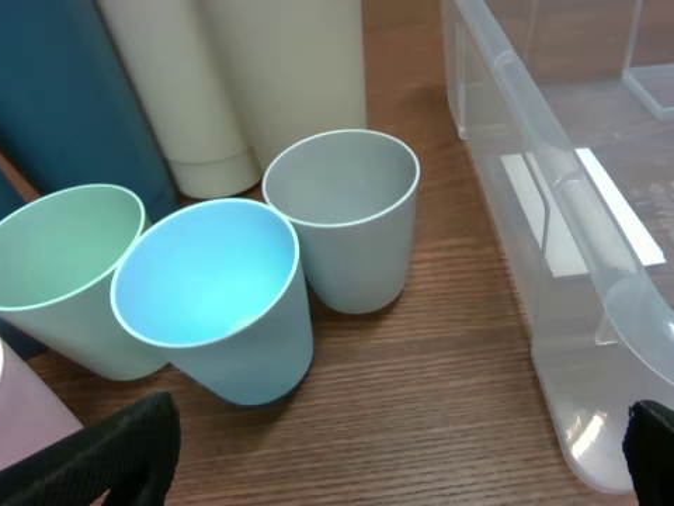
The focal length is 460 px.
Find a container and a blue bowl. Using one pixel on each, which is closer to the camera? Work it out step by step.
Container: at (636, 121), depth ≈ 38.4 cm
Blue bowl: at (209, 295), depth ≈ 23.1 cm
Comparison: 23.1 < 38.4
Closer to the camera: blue bowl
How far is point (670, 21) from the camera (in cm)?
38.9
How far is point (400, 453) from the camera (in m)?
0.211
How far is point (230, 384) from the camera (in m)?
0.196
